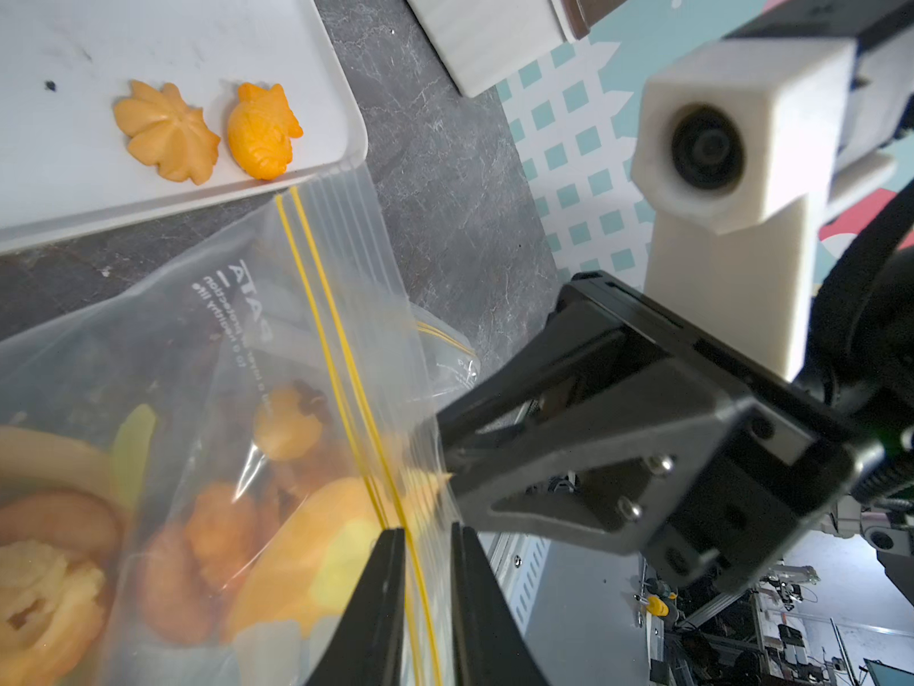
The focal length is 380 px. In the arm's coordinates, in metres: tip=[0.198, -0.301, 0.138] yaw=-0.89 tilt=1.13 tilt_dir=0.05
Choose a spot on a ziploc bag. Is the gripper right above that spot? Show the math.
Ziploc bag: at (147, 479)
Where the gripper would land: (417, 548)
Error right in the picture: about -0.027 m
Error up in the picture: about 0.016 m
Picture right, in the arm's axes = (cos(yaw), sin(yaw)) = (cos(-0.89), sin(-0.89)) = (0.629, -0.777)
Picture up, in the arm's axes = (-sin(yaw), cos(yaw)) = (0.777, 0.629)
Move = error right * picture right + error up * picture up = -0.027 * (0.629, -0.777) + 0.016 * (0.777, 0.629) = (-0.005, 0.031) m
Target = tip + move = (0.198, -0.301) + (-0.005, 0.031) = (0.193, -0.270) m
Distance to move = sqrt((-0.005)^2 + 0.031^2) = 0.031 m
Lined up (within 0.02 m)? 0.031 >= 0.02, so no
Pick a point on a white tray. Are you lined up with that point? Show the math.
White tray: at (3, 165)
Where the gripper would land: (417, 548)
Error right in the picture: about -0.092 m
Error up in the picture: about 0.114 m
Picture right, in the arm's axes = (cos(yaw), sin(yaw)) = (cos(-0.89), sin(-0.89)) = (0.629, -0.777)
Picture up, in the arm's axes = (-sin(yaw), cos(yaw)) = (0.777, 0.629)
Move = error right * picture right + error up * picture up = -0.092 * (0.629, -0.777) + 0.114 * (0.777, 0.629) = (0.031, 0.143) m
Target = tip + move = (0.198, -0.301) + (0.031, 0.143) = (0.229, -0.158) m
Distance to move = sqrt(0.031^2 + 0.143^2) = 0.146 m
Lined up (within 0.02 m)? 0.146 >= 0.02, so no
